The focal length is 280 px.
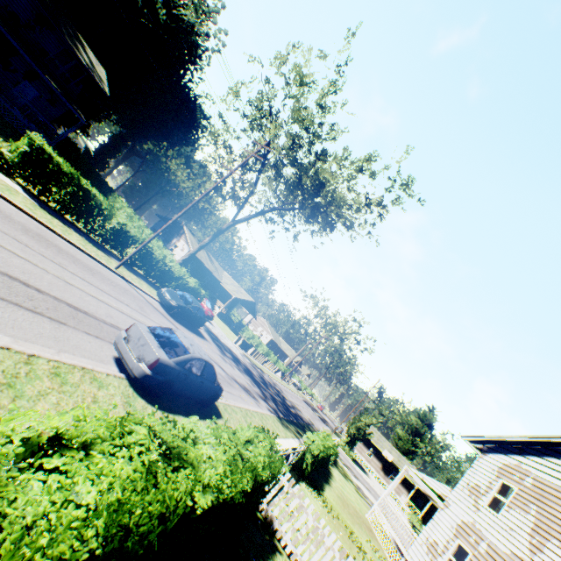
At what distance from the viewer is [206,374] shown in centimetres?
947

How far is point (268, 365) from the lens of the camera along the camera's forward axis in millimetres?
48406

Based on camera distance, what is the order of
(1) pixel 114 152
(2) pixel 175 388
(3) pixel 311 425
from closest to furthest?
(2) pixel 175 388, (3) pixel 311 425, (1) pixel 114 152

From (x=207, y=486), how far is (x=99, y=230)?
1743 centimetres

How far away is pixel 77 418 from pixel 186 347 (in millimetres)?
6021

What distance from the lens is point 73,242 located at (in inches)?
516

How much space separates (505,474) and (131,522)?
60.1ft

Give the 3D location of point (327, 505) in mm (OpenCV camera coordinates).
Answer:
(2291, 10984, 13703)

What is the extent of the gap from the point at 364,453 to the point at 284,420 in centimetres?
4101

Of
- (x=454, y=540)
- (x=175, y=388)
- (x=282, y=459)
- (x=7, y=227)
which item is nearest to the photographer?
(x=282, y=459)

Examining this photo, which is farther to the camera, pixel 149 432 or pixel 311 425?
pixel 311 425

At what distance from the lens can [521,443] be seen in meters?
14.2

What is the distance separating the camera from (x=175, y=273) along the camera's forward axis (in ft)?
74.1

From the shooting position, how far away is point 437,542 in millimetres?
13820

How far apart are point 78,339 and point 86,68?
101 ft

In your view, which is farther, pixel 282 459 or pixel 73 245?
pixel 73 245

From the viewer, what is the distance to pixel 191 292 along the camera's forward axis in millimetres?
26328

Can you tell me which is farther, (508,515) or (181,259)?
(181,259)

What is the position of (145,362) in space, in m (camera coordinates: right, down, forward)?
(-3.59, 2.17, 7.43)

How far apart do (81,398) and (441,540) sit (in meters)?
17.8

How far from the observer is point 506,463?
1419 cm

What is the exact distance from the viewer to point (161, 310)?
1752 centimetres

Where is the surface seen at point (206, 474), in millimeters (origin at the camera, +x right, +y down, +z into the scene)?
(-990, 2596, 3750)
